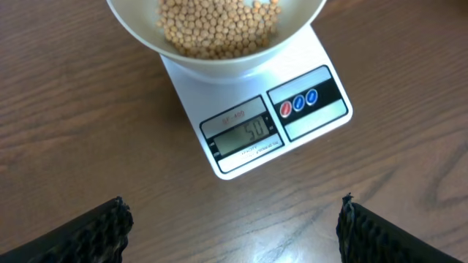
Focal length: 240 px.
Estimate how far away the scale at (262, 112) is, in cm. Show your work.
Physical size ≈ 15.0 cm
Edge pixels: (190, 120), (327, 57)
Apparent size = sqrt((327 - 190)^2 + (120 - 57)^2) = 151 px
Distance from the camera = focal length * physical size / apparent size = 240 * 15.0 / 151 = 23.8 cm
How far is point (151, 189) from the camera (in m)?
0.244
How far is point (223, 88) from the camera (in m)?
0.232
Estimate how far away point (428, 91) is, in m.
0.252
